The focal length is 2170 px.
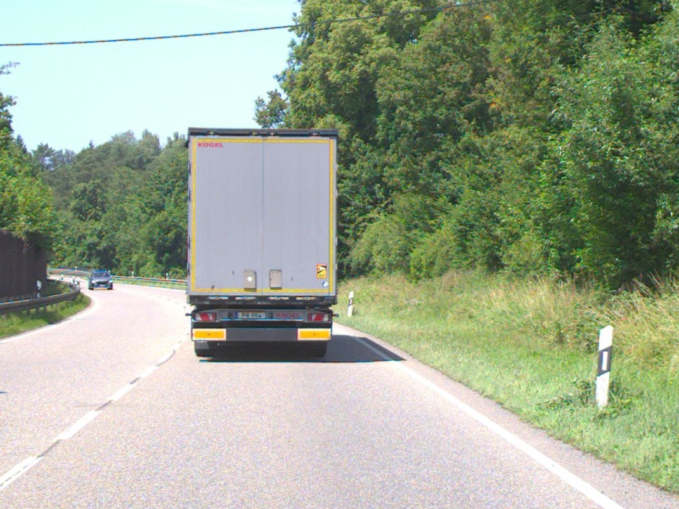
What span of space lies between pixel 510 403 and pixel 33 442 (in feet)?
25.8

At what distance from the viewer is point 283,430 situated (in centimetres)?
2040

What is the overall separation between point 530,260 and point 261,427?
4534 cm

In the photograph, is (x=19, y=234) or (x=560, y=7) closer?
(x=560, y=7)

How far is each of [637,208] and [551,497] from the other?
28992 mm

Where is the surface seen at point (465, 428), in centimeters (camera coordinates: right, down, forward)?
(123, 168, 2108)

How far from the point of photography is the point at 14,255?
3035 inches

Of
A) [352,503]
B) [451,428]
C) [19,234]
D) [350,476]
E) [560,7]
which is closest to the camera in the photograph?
[352,503]

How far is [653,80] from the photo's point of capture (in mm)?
41967

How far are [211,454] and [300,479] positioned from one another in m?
2.27

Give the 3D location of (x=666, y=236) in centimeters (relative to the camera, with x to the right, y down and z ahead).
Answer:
(645, -36, 4284)

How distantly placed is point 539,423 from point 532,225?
4439 cm

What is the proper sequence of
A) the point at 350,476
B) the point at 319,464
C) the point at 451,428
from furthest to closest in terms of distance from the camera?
1. the point at 451,428
2. the point at 319,464
3. the point at 350,476

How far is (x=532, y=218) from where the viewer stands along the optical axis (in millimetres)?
65778

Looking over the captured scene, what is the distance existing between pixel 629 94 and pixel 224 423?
22.3 m

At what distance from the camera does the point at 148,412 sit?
75.9 ft

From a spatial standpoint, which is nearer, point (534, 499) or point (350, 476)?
point (534, 499)

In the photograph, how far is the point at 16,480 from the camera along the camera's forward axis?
15.4 meters

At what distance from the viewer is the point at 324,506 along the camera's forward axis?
13934 millimetres

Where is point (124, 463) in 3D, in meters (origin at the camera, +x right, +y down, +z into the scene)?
(-1.68, 1.63, 16.97)

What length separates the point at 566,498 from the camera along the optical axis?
1466 centimetres

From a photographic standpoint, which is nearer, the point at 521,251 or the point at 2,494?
the point at 2,494

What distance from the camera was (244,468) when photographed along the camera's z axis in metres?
16.6
